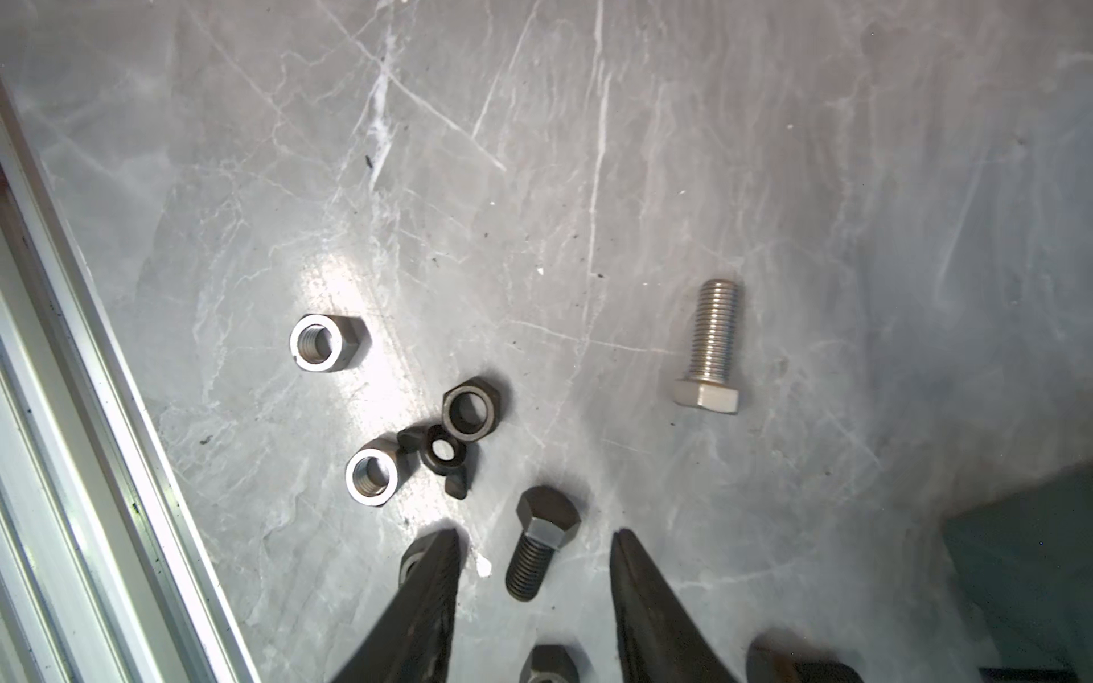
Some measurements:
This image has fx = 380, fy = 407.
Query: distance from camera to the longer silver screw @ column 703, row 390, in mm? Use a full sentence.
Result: The distance from the camera to the longer silver screw @ column 703, row 390 is 146 mm.
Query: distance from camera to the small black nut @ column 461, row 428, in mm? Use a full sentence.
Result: The distance from the camera to the small black nut @ column 461, row 428 is 165 mm.
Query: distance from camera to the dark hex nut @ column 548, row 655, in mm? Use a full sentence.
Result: The distance from the camera to the dark hex nut @ column 548, row 655 is 167 mm.
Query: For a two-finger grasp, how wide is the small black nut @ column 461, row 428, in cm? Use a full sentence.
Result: The small black nut @ column 461, row 428 has a width of 2.5 cm.
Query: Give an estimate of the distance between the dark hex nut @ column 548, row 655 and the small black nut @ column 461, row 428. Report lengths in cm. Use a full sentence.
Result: The actual distance between the dark hex nut @ column 548, row 655 and the small black nut @ column 461, row 428 is close to 10.1 cm.
